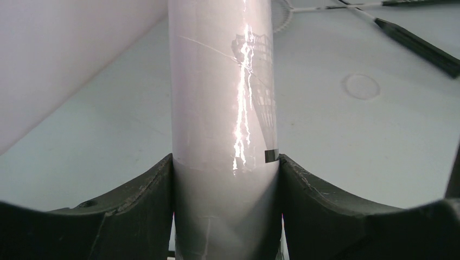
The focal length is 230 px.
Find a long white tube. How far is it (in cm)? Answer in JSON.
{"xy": [224, 125], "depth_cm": 10.8}
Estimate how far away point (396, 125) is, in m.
0.409
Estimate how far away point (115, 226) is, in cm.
6.4
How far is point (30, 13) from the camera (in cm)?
40.6
